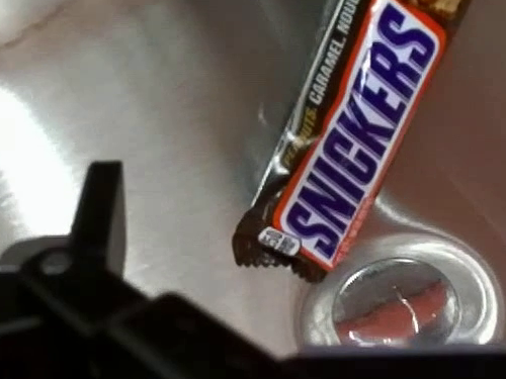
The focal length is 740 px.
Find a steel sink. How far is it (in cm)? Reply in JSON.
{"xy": [137, 79], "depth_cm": 22.6}
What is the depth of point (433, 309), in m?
0.252
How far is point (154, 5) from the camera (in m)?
0.218
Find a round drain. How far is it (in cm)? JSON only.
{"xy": [481, 312], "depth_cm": 25.2}
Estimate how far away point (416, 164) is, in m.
0.235
